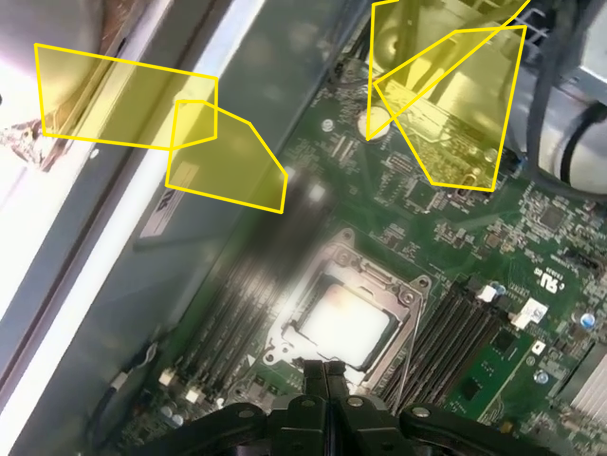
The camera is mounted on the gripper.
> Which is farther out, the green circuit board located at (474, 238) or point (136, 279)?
the green circuit board located at (474, 238)
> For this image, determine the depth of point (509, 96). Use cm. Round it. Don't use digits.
twenty-four centimetres
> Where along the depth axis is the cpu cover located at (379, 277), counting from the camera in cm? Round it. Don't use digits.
twenty-three centimetres
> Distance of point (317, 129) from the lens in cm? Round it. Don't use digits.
twenty-four centimetres
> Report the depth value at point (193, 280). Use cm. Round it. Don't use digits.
twenty-three centimetres
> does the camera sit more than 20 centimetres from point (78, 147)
yes
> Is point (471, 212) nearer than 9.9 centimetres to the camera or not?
no
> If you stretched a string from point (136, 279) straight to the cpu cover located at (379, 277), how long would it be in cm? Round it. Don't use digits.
fourteen centimetres
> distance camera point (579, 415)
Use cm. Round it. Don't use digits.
twenty-three centimetres
